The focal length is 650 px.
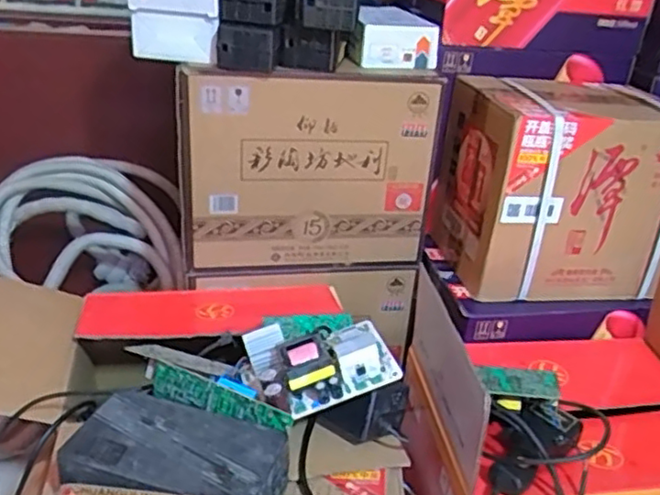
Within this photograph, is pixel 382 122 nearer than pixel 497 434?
No

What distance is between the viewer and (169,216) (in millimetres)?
1365

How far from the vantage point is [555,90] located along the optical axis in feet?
3.30

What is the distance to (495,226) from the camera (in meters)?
0.91

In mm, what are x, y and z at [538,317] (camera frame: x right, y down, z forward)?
(311, 105, 955)

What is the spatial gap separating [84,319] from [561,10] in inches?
33.85

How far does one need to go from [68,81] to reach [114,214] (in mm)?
276

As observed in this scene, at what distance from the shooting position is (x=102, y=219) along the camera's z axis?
1291mm

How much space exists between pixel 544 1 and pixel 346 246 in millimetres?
487

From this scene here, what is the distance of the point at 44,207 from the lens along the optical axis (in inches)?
48.20

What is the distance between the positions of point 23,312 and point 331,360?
465 millimetres

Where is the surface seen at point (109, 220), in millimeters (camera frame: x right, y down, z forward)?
(-428, -53, 1286)

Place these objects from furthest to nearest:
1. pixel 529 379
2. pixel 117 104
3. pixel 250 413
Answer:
pixel 117 104
pixel 529 379
pixel 250 413

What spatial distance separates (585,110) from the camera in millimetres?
897

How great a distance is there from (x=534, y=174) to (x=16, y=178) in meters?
0.94

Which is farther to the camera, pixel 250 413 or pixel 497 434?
pixel 497 434

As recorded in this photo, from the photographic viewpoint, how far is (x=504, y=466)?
27.57 inches

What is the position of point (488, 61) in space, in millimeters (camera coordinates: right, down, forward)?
(254, -298, 1031)

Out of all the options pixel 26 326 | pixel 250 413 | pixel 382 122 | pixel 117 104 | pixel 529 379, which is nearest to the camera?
pixel 250 413

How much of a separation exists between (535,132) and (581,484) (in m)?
0.44

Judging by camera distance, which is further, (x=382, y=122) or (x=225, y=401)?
(x=382, y=122)

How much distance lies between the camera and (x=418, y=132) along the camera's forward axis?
0.99 m

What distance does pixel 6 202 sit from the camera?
1.23 meters
